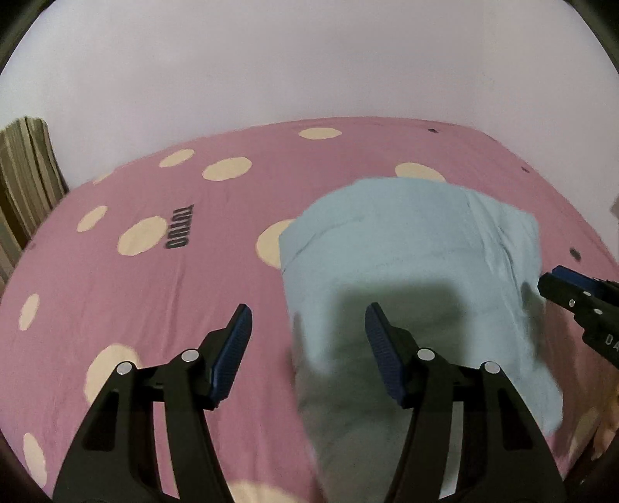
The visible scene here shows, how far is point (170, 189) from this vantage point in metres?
0.420

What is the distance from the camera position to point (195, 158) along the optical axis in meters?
0.512

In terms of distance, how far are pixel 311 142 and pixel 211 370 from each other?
529mm

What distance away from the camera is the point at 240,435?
15.0cm

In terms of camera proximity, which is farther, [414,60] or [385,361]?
[414,60]

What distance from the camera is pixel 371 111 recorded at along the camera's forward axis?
2.144 ft

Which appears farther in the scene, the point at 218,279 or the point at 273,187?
the point at 273,187

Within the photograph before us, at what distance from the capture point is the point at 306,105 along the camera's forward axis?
0.625m

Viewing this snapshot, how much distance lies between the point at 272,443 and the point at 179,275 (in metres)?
0.232

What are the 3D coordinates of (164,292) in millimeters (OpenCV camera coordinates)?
(-183, 53, 262)

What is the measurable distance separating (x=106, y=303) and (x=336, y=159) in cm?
46.7

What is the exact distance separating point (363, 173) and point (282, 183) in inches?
5.71

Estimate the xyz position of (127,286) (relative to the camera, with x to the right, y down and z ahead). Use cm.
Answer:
(-24.9, 4.9, 25.7)

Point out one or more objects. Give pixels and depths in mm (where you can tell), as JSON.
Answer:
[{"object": "dark printed word", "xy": [177, 228], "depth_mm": 344}, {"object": "pink spotted bed sheet", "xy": [116, 302], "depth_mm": 235}, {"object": "pale blue puffer jacket", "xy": [410, 263]}, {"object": "pale wall", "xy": [310, 58], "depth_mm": 520}, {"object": "striped curtain", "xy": [27, 182]}]

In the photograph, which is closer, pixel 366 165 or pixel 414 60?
pixel 366 165

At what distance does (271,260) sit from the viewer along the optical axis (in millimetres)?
295

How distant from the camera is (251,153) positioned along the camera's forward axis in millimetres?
493

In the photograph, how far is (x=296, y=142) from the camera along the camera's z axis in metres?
0.517
